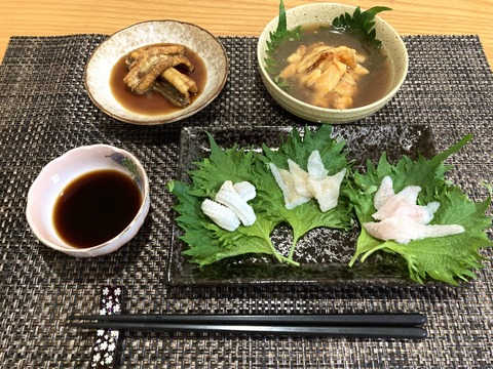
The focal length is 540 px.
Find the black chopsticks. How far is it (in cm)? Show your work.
Pixel: (268, 325)
Endpoints: (71, 322), (425, 331)
Span in pixels = √((425 − 71)² + (331 − 322)²) = 354 px
True span ≈ 22.2 cm
Depth = focal length × true span ÷ span in pixels = 540 × 22.2 ÷ 354 = 33.9 cm
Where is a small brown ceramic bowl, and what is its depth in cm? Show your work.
Pixel: (150, 38)
Endpoints: (84, 79), (225, 54)
Span in pixels = √((225 − 84)² + (79 − 54)²) = 143 px
True span ≈ 12.0 cm
Depth = focal length × true span ÷ span in pixels = 540 × 12.0 ÷ 143 = 45.3 cm
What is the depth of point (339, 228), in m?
0.379
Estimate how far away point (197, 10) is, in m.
0.539
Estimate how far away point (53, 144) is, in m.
0.437
